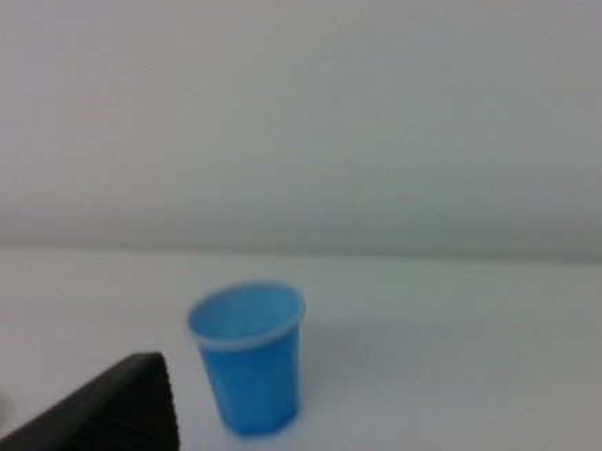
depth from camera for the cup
In this image, the depth of the cup is roughly 39.0 centimetres.
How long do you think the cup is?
Along its longest axis, the cup measures 9.1 centimetres.
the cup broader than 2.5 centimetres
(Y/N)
Y
